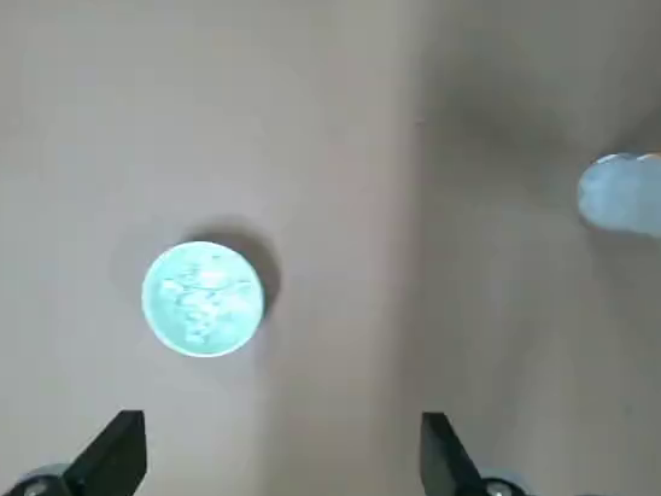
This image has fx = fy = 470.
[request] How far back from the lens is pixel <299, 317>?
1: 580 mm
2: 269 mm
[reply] 1
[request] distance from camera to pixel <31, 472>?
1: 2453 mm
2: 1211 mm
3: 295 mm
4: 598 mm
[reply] 4
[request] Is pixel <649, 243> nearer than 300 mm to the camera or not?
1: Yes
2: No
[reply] 2
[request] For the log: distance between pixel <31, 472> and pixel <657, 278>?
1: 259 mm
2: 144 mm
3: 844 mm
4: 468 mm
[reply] 3
